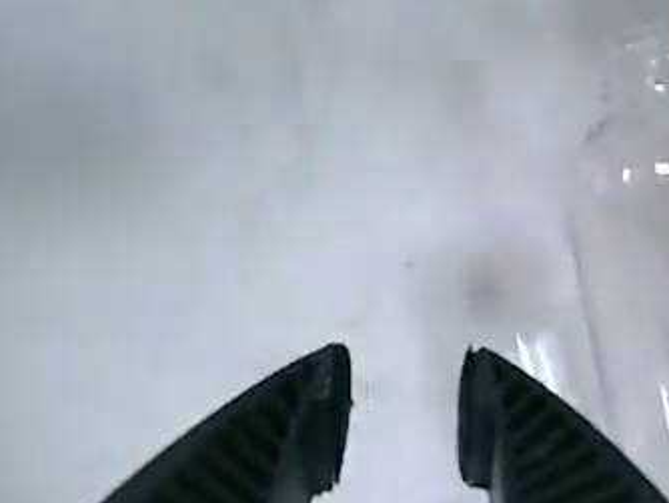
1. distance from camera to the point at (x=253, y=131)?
179 mm.
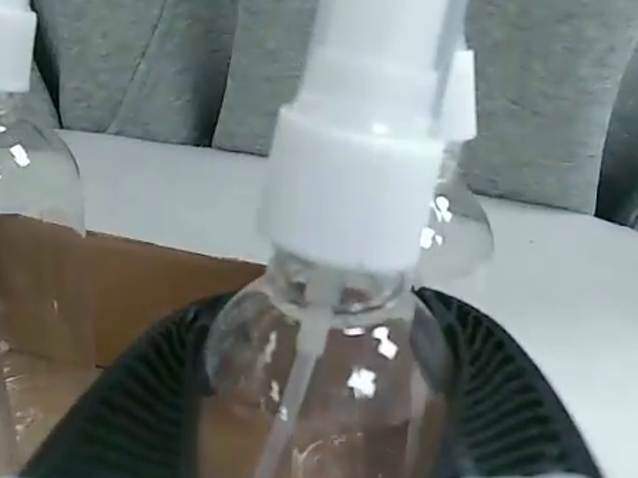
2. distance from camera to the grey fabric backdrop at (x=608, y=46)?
332 mm.
